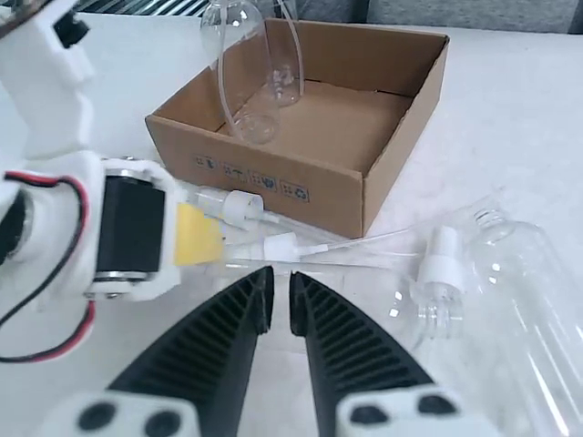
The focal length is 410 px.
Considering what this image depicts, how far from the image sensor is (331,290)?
0.400 ft

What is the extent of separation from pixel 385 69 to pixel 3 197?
276 millimetres

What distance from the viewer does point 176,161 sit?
28.5 centimetres

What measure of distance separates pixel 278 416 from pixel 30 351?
145 mm

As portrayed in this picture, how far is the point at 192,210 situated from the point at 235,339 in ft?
0.214

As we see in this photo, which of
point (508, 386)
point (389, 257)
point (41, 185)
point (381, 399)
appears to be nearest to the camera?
point (381, 399)

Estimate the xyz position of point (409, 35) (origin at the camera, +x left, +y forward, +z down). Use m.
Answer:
(-0.076, 0.289, -0.128)

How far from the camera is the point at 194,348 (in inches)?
3.65

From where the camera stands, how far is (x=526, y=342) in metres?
0.197

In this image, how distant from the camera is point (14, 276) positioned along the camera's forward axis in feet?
0.401

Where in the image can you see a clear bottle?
(515, 269)

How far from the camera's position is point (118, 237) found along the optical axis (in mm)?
126

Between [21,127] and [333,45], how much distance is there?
29.4 centimetres

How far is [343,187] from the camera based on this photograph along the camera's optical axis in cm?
21.6

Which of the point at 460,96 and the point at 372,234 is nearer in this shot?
the point at 372,234

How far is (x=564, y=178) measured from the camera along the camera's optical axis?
26.0cm

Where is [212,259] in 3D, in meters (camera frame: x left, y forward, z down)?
(0.034, 0.160, 0.016)
